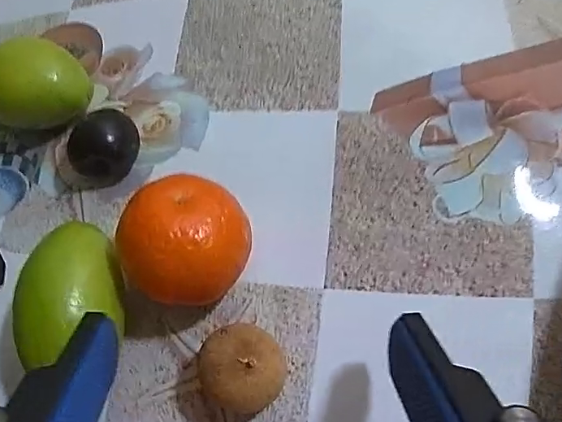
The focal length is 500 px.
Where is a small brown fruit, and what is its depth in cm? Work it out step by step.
Position in the image: (241, 371)
Opposite edges: (207, 336), (273, 402)
Span in pixels = sqrt((273 - 207)^2 + (402 - 336)^2) = 93 px
True span ≈ 2.5 cm
Depth = focal length * true span / span in pixels = 500 * 2.5 / 93 = 13.4 cm
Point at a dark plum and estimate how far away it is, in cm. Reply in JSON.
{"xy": [103, 148], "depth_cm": 16.8}
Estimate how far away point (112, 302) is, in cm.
14.2
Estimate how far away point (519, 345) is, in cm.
12.8
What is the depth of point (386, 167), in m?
0.158
